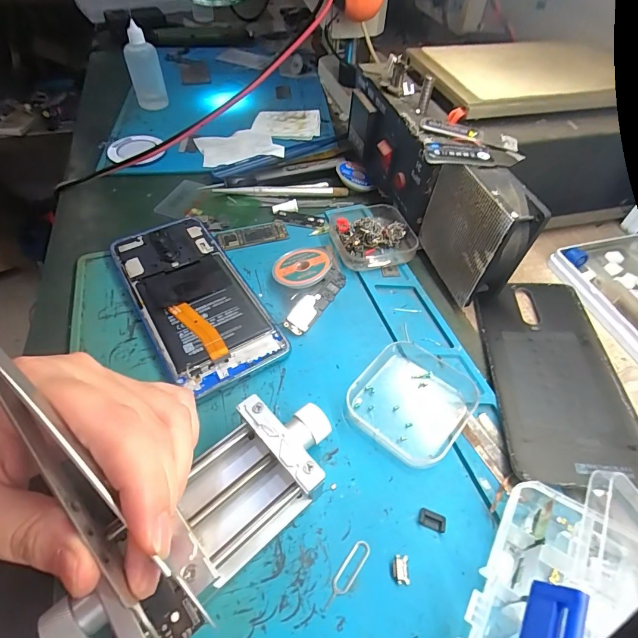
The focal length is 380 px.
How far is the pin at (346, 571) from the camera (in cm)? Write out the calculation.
Edges: (364, 540), (325, 610)
True size across the line of sight ≈ 3.8 cm
Size in pixels = √((364 - 325)² + (610 - 540)²) = 80 px
Distance = focal length · true size / size in pixels = 380 · 3.8 / 80 = 18.1 cm
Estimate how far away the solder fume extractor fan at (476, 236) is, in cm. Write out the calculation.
Edges: (510, 171), (439, 277)
True size across the line of sight ≈ 9.1 cm
Size in pixels = √((510 - 439)² + (277 - 171)²) = 128 px
Distance = focal length · true size / size in pixels = 380 · 9.1 / 128 = 27.0 cm
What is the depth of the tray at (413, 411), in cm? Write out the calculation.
Edges: (364, 370), (459, 435)
True size across the line of sight ≈ 7.0 cm
Size in pixels = √((459 - 364)² + (435 - 370)²) = 115 px
Distance = focal length · true size / size in pixels = 380 · 7.0 / 115 = 23.1 cm
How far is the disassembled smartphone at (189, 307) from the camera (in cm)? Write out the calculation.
Edges: (157, 226), (238, 379)
True size across the line of sight ≈ 12.5 cm
Size in pixels = √((238 - 157)² + (379 - 226)²) = 173 px
Distance = focal length · true size / size in pixels = 380 · 12.5 / 173 = 27.5 cm
